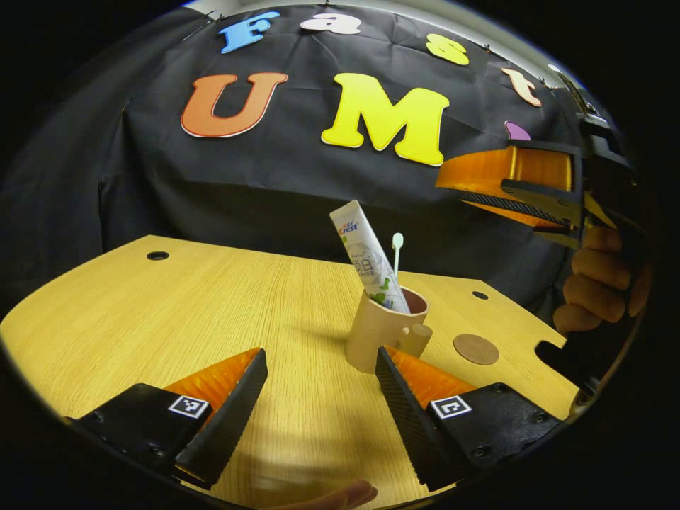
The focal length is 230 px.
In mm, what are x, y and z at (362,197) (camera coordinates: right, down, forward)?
(58, -164, 555)

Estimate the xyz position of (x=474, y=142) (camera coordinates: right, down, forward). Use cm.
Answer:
(41.5, -38.9, 52.2)

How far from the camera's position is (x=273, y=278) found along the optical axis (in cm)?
41.5

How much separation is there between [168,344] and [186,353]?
0.026 m

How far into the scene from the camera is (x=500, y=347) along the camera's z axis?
293 millimetres

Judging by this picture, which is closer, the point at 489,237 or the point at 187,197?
the point at 187,197

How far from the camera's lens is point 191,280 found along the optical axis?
0.324 m

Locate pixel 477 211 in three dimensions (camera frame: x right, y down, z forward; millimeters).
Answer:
(421, -153, 593)

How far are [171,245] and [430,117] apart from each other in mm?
794

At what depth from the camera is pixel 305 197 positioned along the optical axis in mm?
539

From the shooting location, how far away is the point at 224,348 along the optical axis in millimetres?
205

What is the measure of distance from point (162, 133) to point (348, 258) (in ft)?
2.265

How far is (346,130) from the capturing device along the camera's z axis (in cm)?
50.5

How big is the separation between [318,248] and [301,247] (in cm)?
4.4

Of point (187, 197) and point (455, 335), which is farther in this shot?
point (187, 197)

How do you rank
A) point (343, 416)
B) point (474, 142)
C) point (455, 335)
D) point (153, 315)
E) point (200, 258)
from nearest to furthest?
point (343, 416) → point (153, 315) → point (455, 335) → point (200, 258) → point (474, 142)

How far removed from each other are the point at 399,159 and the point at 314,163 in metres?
0.223

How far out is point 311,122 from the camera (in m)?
0.489

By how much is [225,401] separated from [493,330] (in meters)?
0.462

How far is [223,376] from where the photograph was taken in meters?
0.094

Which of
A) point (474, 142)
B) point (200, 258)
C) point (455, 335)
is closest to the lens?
point (455, 335)

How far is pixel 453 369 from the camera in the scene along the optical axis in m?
0.238
